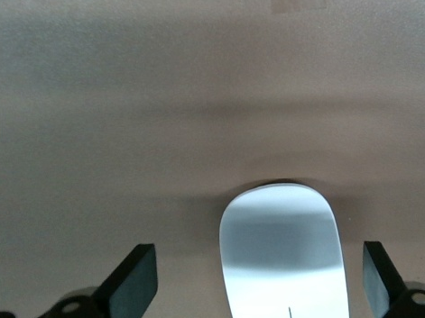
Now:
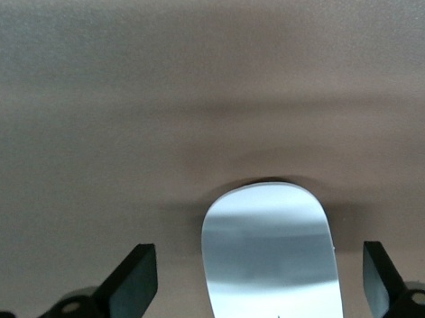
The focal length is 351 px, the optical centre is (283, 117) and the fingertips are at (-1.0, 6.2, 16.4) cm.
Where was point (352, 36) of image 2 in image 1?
[358, 51]
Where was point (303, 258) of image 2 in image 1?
[312, 253]
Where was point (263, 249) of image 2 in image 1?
[275, 244]
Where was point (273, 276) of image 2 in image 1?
[285, 269]
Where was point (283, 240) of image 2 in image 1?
[294, 237]
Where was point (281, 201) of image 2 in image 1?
[292, 200]
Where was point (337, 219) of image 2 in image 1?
[344, 218]
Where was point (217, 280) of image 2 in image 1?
[233, 273]
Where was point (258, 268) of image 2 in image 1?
[271, 261]
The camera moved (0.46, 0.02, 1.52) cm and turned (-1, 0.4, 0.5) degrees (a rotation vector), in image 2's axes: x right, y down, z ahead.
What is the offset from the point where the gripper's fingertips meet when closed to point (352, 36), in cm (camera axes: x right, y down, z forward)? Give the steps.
Match in image 1: (358, 51)
Lens distortion: small
Without the rotation = (358, 51) rotated by (1, -0.4, -0.5) degrees = (355, 44)
Disparity in y = 44 - 36 = 8 px, too small to triangulate
Depth ≈ 14.5 cm
Right of the camera = (x - centre x) * depth / focal length = (352 - 283) * 14.5 / 351 = 2.9 cm
Down from the camera = (y - centre y) * depth / focal length = (36 - 117) * 14.5 / 351 = -3.3 cm
From the fingertips = (right, down, depth) - fingertips = (2.9, -3.3, 14.5) - (-1.0, 6.2, 16.4) = (3.9, -9.5, -1.9) cm
Between the fingers? no
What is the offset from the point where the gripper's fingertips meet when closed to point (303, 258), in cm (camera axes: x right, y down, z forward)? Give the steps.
Match in image 1: (312, 253)
Lens distortion: small, but there's too little parallax to triangulate reliably
Depth ≈ 15.9 cm
Right of the camera = (x - centre x) * depth / focal length = (303 - 283) * 15.9 / 351 = 0.9 cm
Down from the camera = (y - centre y) * depth / focal length = (258 - 117) * 15.9 / 351 = 6.4 cm
From the fingertips = (right, down, depth) - fingertips = (0.9, 6.4, 15.9) - (-1.0, 6.2, 16.4) = (1.9, 0.2, -0.5) cm
Between the fingers? yes
